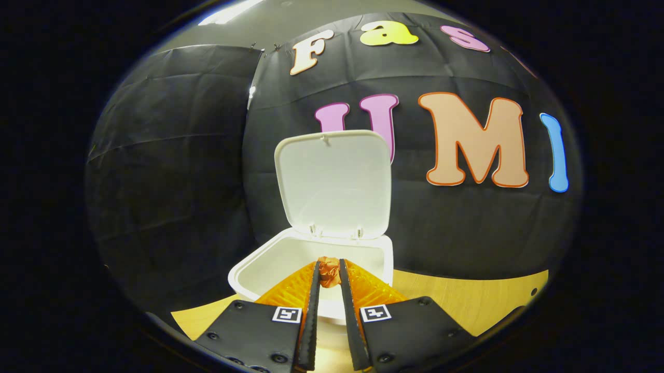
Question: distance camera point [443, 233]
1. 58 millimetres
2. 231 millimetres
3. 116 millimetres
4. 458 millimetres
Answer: 4. 458 millimetres

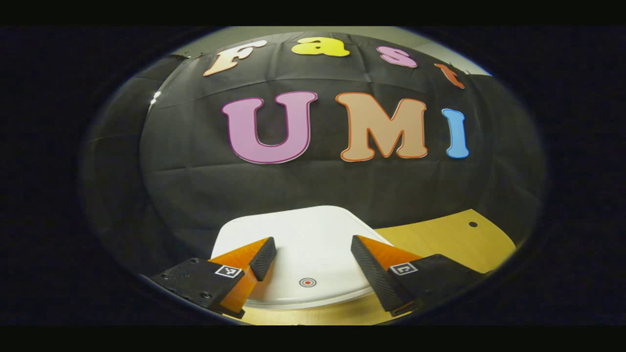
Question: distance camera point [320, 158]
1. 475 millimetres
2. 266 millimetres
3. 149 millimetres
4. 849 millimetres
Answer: 1. 475 millimetres

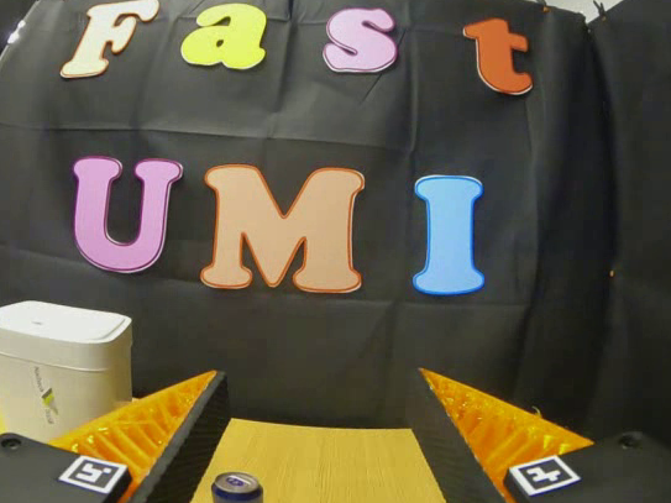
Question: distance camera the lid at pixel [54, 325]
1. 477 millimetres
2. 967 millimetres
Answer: 1. 477 millimetres

